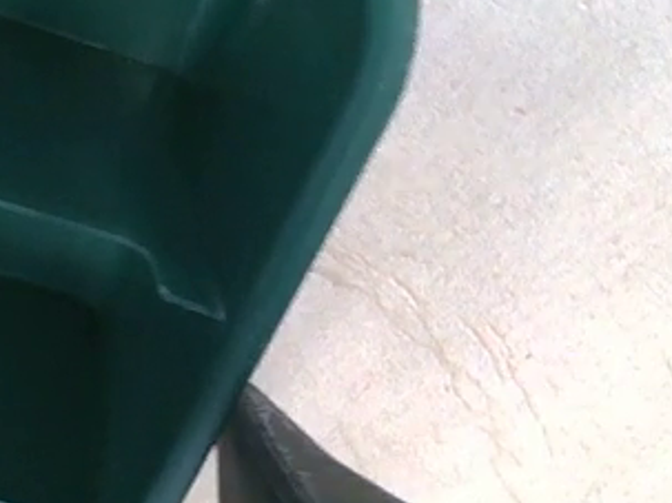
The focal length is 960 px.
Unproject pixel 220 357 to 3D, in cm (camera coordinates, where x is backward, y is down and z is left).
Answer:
(-11.9, 1.3, 1.5)

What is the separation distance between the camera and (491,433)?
0.256 meters

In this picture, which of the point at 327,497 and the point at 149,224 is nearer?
the point at 327,497

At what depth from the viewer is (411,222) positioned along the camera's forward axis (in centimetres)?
21.9

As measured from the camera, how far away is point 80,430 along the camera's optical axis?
16.8 cm

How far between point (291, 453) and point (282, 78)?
4.8 centimetres

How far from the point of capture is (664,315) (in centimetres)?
24.1

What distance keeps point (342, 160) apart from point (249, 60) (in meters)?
0.048

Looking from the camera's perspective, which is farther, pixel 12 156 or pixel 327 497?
pixel 12 156

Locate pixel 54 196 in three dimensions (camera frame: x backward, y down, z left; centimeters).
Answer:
(-12.9, -0.8, 3.9)

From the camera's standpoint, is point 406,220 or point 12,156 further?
point 406,220

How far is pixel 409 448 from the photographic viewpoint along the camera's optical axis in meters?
0.257

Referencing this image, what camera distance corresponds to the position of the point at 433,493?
0.267 meters

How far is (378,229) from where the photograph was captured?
219mm

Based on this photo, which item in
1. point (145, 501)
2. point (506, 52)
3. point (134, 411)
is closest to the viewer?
point (145, 501)

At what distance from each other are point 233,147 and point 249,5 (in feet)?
0.113

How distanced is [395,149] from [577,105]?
36mm

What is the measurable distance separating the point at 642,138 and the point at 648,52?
0.062 feet

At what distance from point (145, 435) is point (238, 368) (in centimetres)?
3.2

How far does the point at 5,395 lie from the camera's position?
0.545 feet

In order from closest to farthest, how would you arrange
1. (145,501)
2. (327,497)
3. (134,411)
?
(327,497), (145,501), (134,411)

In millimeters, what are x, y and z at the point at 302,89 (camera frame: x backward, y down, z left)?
(-116, -19, 4)

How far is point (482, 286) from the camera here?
230mm
